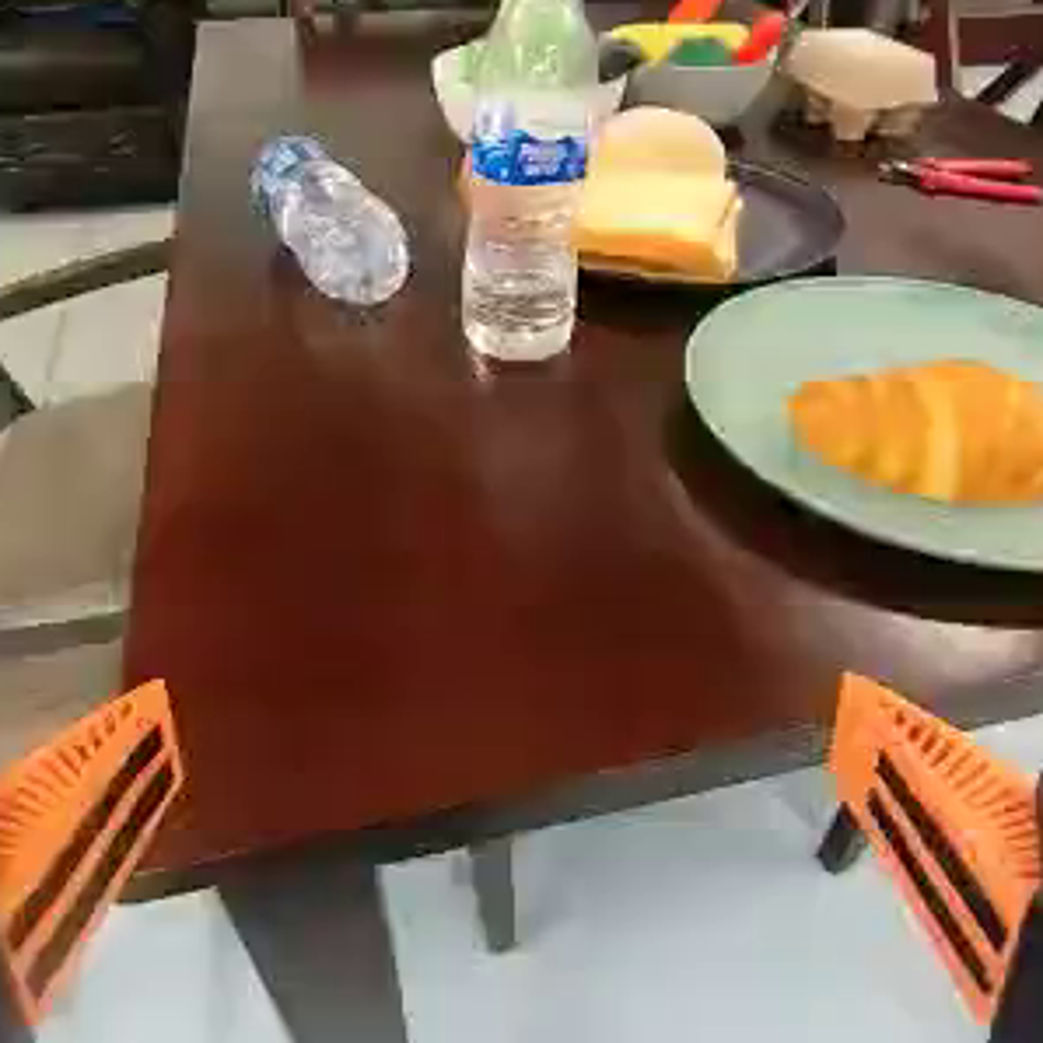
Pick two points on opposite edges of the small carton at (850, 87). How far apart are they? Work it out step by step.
True size ≈ 11.4 cm
Edges: (803, 87), (936, 87)
Apparent size = 936 − 803 = 133 px
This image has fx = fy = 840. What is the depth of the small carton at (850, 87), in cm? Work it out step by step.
Distance = focal length × true size / apparent size = 840 × 11.4 / 133 = 72.0 cm
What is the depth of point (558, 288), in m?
0.446
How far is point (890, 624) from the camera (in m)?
0.323
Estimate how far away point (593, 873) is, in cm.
96.4
